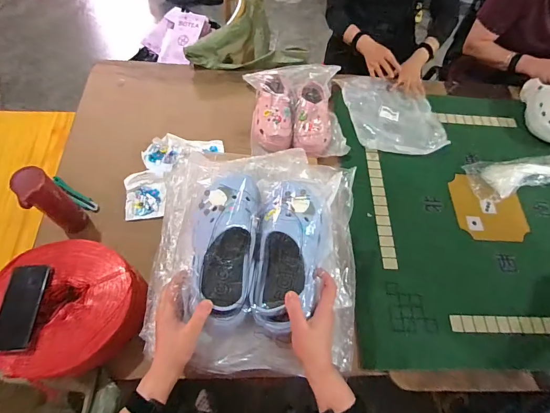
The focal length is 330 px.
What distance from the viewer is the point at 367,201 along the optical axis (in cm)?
96.6

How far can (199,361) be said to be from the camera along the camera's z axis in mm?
518

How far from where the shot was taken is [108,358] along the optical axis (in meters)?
0.729

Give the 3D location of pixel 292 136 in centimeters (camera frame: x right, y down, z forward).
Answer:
(5.3, -21.4, 100.6)

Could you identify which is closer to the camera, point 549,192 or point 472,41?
point 549,192

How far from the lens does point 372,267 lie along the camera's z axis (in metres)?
0.860

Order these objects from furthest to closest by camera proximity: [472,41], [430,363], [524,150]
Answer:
[472,41] → [524,150] → [430,363]

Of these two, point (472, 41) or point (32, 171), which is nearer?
point (32, 171)

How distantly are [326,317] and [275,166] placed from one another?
0.299 meters

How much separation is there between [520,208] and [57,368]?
1.275 meters

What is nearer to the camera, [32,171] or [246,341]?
[246,341]

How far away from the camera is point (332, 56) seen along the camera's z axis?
54.40 inches

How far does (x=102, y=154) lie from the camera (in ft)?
3.445

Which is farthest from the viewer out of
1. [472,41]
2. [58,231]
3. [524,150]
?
[472,41]

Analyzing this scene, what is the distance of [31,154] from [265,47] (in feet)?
3.024

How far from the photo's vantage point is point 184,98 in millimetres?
1144

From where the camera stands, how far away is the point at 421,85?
1.187 m

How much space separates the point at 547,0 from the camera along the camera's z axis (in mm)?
1206

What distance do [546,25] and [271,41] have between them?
4.860 ft

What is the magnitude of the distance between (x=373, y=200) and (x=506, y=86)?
2.747 feet

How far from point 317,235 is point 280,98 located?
1.866 feet

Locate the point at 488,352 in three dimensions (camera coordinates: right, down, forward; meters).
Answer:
(0.538, 0.368, 0.835)

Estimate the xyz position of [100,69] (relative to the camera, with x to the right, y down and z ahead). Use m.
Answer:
(-0.580, -0.455, 1.102)
